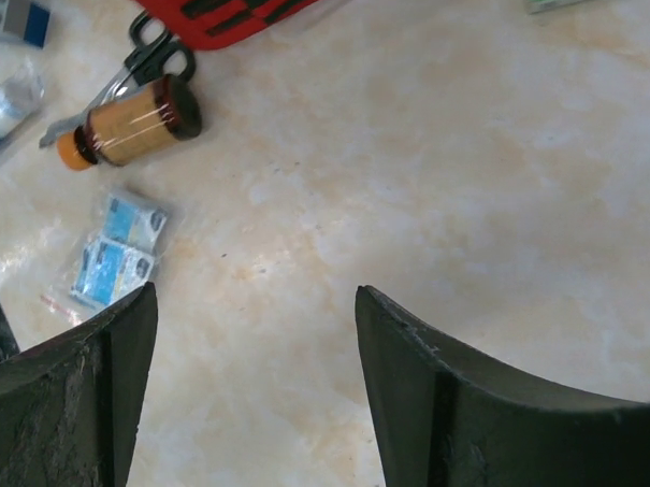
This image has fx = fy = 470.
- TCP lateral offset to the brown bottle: left by 71 mm
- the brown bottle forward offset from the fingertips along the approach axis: 163 mm
